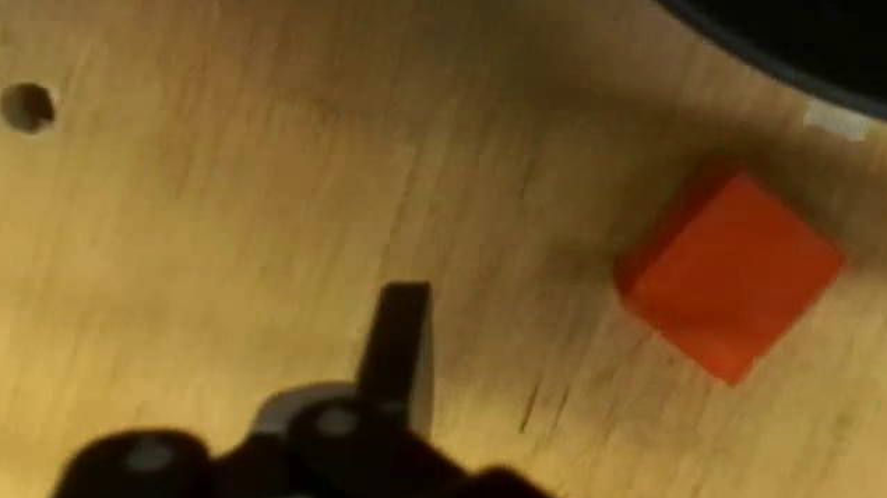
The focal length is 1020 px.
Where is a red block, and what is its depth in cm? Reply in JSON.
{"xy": [732, 283], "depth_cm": 18.5}
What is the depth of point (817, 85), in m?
0.124
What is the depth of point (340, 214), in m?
0.196
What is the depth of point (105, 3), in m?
0.183
